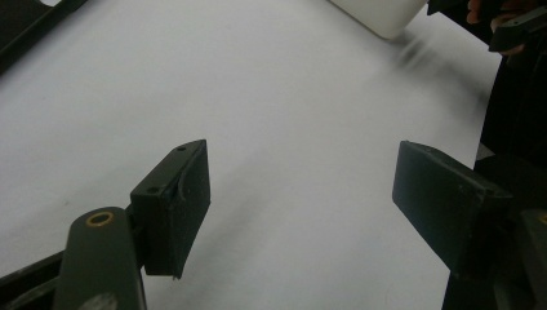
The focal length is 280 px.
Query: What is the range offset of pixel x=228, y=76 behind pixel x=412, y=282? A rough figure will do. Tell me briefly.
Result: Pixel x=228, y=76 is 4 cm farther back.
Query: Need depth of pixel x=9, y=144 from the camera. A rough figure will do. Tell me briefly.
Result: Somewhere near 14 cm.
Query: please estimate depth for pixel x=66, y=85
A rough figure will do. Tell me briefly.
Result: The depth is 16 cm.
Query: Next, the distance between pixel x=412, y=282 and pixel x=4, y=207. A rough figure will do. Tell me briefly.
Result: They're about 21 cm apart.
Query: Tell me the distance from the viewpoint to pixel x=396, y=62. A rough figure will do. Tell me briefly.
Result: 32 cm from the camera.
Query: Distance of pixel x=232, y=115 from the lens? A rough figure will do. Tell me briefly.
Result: Depth: 19 cm.
